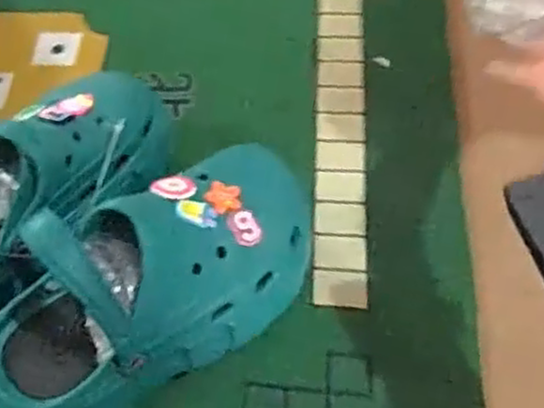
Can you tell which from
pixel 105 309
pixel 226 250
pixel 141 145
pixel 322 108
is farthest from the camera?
pixel 322 108

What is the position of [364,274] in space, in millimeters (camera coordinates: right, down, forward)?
(67, 53, 565)

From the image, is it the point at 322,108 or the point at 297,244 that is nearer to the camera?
the point at 297,244

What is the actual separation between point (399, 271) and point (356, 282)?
0.115 ft

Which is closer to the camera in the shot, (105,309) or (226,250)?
(105,309)

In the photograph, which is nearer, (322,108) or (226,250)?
(226,250)

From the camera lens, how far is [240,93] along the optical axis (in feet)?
2.18

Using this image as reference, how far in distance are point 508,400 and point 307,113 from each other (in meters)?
0.28

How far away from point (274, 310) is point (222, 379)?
0.199 feet

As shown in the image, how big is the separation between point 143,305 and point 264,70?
1.032 ft

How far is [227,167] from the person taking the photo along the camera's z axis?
51.3 centimetres

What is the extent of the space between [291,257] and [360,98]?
0.20 m

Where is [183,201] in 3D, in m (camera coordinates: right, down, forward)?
(-0.060, -0.002, 0.479)

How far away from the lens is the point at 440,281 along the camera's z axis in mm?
566

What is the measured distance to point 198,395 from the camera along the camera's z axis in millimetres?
502

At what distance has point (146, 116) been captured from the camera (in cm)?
55.5

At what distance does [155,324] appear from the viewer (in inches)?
17.70

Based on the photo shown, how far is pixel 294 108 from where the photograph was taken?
648mm

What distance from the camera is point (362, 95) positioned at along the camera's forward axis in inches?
25.65

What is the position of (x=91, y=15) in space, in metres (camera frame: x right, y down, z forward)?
(-0.182, -0.189, 0.715)

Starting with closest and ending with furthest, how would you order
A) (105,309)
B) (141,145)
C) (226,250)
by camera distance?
(105,309) < (226,250) < (141,145)

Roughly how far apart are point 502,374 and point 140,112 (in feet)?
1.05

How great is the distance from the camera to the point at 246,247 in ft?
1.59
